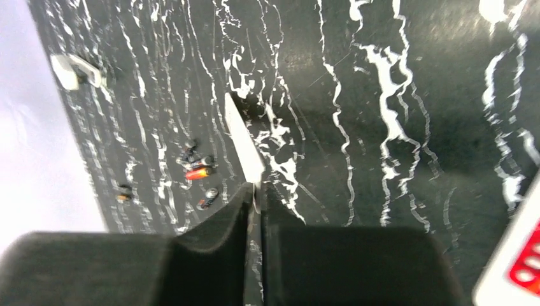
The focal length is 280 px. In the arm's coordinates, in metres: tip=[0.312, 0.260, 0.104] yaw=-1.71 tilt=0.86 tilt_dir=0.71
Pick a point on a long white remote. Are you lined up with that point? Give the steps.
Long white remote: pixel (509, 283)
Spot straight below the gripper: (335, 148)
Error right in the picture ≈ 0.118 m
Error up in the picture ≈ -0.051 m
Picture right, in the arm's axes = (cos(yaw), sin(yaw)) = (cos(-1.71), sin(-1.71)) = (-0.139, -0.990)
Picture up, in the arm's axes = (-sin(yaw), cos(yaw)) = (0.990, -0.139)
Move = error right · picture right + error up · picture up = 0.118 · (-0.139, -0.990) + (-0.051) · (0.990, -0.139) = (-0.067, -0.110) m
Goal = tip + move = (0.312, 0.260) + (-0.067, -0.110) = (0.245, 0.150) m
Length of the move = √((-0.067)² + (-0.110)²) = 0.129 m
Lined up (within 0.02 m)? 0.129 ≥ 0.02, so no
